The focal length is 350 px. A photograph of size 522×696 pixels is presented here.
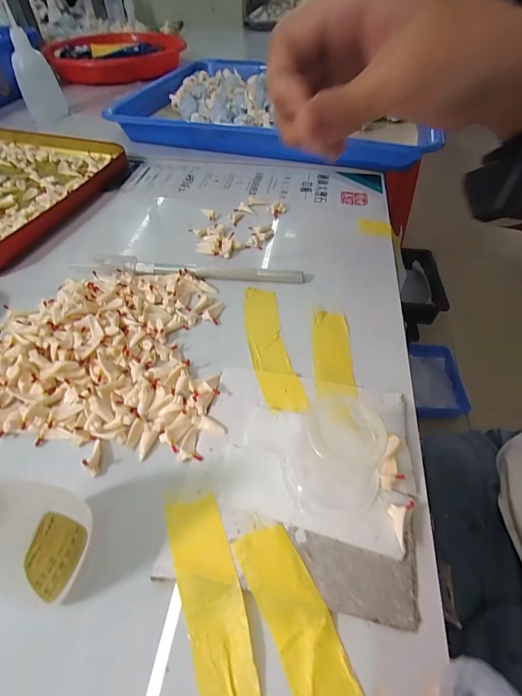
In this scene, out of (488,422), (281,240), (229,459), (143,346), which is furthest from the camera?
(488,422)

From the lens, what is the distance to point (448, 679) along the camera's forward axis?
0.065m

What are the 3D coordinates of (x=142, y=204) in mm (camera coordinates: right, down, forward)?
(-102, -124, 305)

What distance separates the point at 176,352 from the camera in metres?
0.189

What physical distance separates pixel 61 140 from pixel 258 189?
213 millimetres

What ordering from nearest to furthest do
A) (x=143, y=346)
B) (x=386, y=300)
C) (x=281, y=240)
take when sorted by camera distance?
(x=143, y=346) < (x=386, y=300) < (x=281, y=240)

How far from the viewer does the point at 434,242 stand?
1265mm

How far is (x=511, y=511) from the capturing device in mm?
265

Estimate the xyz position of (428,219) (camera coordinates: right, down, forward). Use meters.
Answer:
(0.567, -0.436, 1.193)

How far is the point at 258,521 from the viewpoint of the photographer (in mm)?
133

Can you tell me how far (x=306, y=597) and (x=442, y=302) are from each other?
1.104m

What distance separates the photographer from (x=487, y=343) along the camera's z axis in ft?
3.654

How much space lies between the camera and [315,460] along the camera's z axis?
14.4cm

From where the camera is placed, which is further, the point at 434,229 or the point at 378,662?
the point at 434,229

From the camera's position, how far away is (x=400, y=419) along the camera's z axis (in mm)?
162

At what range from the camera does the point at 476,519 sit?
28.3cm

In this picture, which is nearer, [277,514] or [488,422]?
[277,514]

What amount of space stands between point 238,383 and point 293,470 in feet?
0.172

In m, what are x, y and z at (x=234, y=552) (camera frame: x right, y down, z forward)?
(-0.010, 0.073, 0.127)

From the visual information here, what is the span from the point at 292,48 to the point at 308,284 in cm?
11.9

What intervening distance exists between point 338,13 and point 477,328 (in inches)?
46.50

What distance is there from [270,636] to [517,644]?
21.9cm

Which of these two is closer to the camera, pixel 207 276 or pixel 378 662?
pixel 378 662
